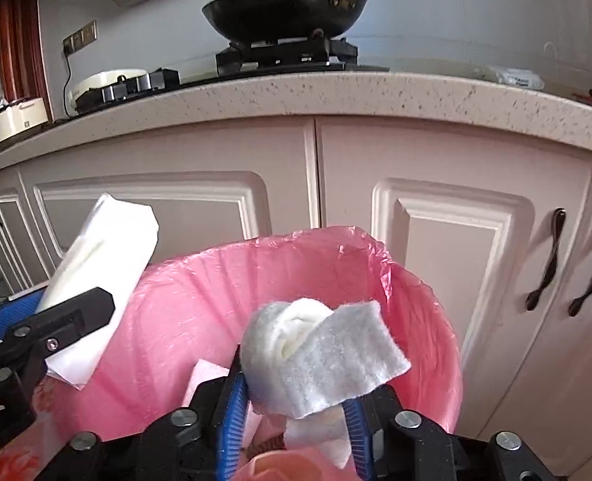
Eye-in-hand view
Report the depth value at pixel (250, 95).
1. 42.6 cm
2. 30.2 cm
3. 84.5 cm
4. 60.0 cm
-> 2
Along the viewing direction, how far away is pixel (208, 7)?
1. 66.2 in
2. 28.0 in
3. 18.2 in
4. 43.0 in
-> 3
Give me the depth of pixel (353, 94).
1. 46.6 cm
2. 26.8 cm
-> 2
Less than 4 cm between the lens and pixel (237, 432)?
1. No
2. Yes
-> 1
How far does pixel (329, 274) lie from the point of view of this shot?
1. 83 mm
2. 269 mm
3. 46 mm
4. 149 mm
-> 2
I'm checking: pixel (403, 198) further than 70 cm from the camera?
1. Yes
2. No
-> 2
